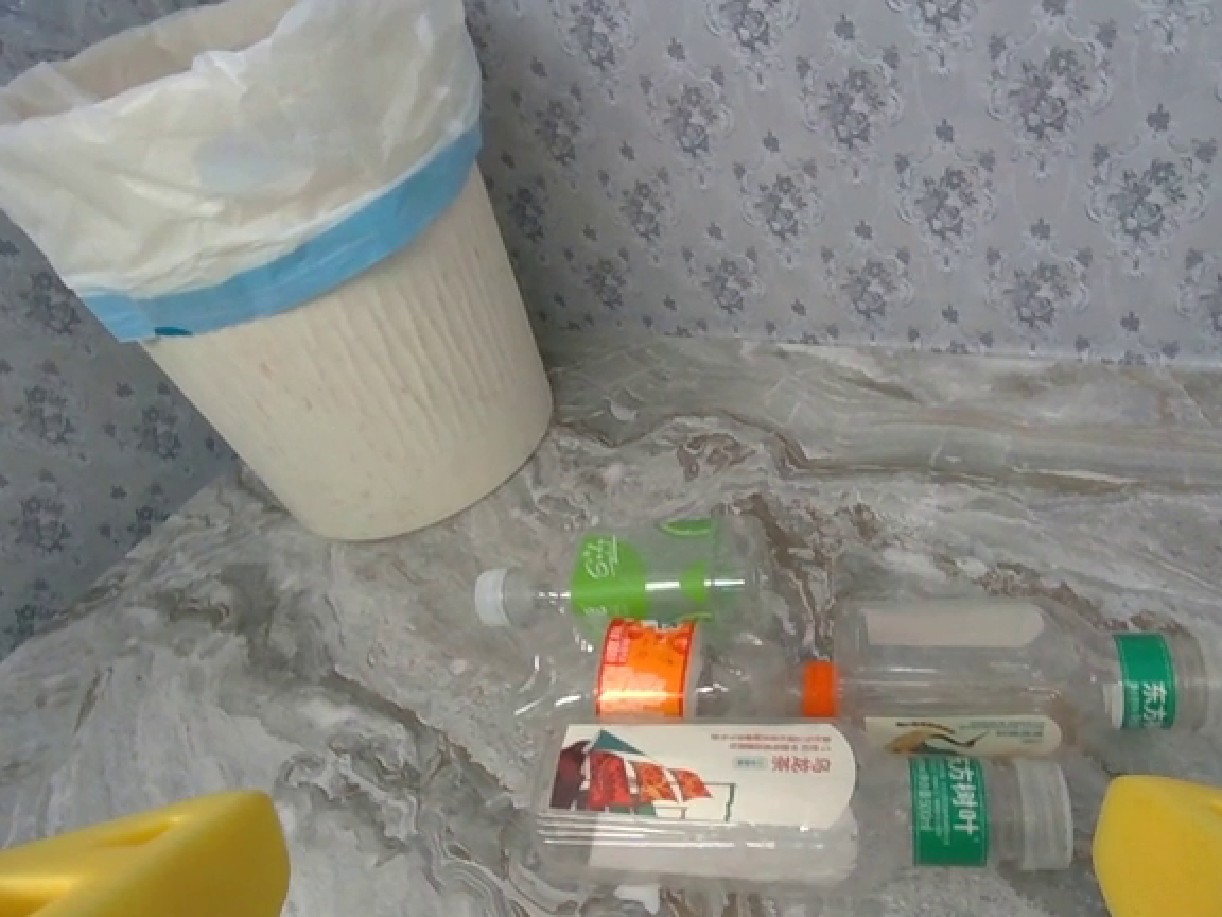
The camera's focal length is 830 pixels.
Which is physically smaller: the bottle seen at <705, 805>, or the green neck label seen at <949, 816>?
the green neck label

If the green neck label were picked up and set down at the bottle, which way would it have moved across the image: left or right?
left

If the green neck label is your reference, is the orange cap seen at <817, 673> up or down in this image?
up

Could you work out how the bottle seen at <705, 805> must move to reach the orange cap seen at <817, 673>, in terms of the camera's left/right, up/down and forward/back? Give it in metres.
0.053 m to the right, then 0.037 m up, then 0.066 m forward

